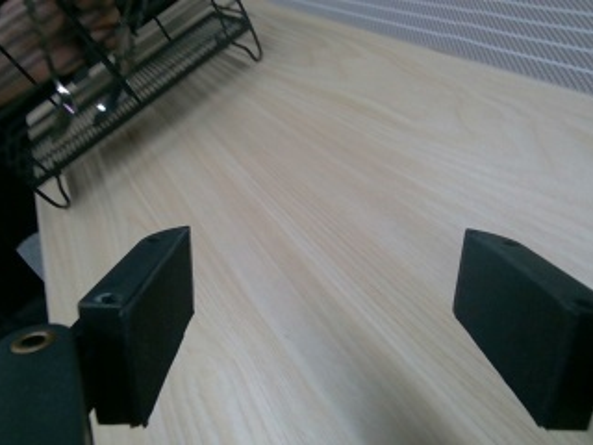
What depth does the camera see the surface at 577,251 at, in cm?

14.1cm.

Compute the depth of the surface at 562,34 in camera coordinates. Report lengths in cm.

Somewhere near 20.7cm.

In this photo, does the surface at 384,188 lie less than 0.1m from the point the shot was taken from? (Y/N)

N

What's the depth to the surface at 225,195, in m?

It's about 0.237m away.

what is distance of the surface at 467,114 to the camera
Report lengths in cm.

Estimated at 20.0cm.

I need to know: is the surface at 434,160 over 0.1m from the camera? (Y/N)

Y

